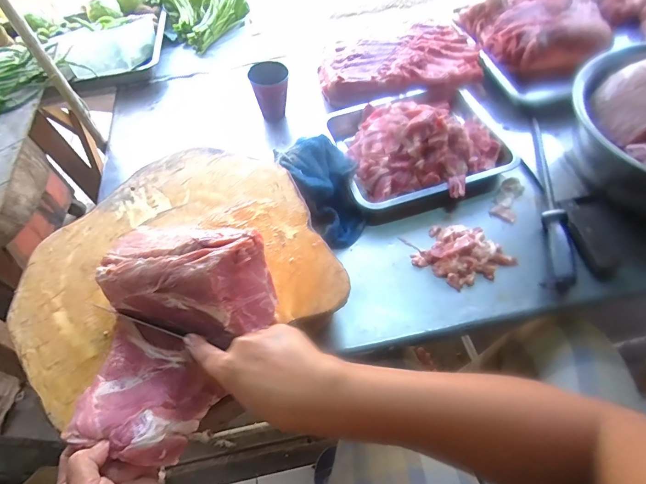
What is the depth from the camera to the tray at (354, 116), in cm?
67.1
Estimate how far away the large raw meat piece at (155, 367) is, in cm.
37.4
